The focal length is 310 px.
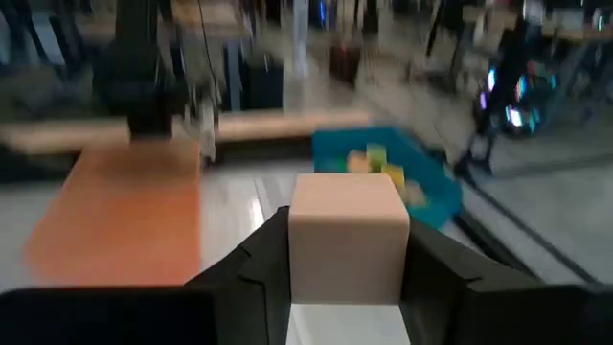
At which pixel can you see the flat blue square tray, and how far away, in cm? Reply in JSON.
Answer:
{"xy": [427, 187], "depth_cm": 37.6}

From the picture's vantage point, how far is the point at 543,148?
2.42 m

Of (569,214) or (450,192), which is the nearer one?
(450,192)

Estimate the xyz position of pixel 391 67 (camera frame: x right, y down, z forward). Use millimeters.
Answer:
(1130, -1362, 4066)

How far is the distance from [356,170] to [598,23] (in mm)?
3016

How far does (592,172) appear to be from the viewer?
2.15 meters

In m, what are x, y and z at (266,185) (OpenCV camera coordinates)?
(-0.052, 0.019, 0.426)

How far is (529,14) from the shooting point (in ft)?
5.15

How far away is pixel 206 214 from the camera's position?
37.1 centimetres

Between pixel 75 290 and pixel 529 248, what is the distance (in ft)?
6.11

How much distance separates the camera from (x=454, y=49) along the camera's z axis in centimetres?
349.4

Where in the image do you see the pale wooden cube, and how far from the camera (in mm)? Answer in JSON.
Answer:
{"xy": [346, 239], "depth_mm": 81}

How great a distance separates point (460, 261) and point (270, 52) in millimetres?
2274

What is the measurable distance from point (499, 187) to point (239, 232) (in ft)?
6.64

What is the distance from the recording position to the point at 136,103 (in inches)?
14.27

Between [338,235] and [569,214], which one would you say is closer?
[338,235]

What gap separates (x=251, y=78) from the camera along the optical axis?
2.05 m

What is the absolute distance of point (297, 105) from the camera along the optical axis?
2811 mm

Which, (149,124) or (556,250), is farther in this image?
(556,250)
